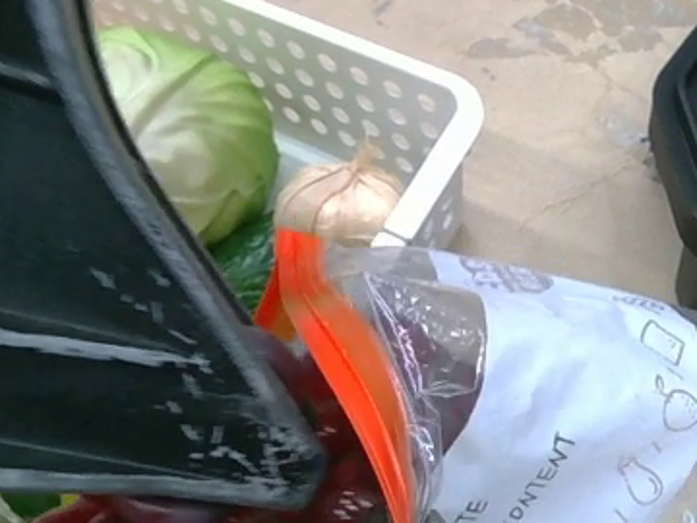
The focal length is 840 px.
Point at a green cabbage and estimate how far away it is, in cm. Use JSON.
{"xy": [190, 103], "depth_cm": 30.3}
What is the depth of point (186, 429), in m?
0.15
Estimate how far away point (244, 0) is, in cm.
32.8
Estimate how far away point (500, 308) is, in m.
0.15
